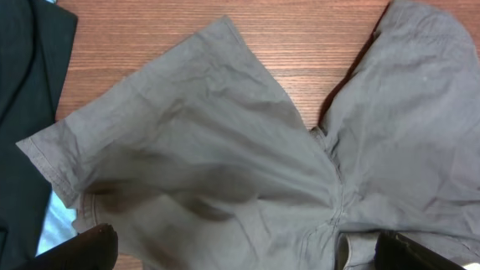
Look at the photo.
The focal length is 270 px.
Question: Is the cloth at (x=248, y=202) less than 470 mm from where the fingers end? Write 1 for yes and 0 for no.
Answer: 1

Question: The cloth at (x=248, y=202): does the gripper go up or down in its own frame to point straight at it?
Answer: down

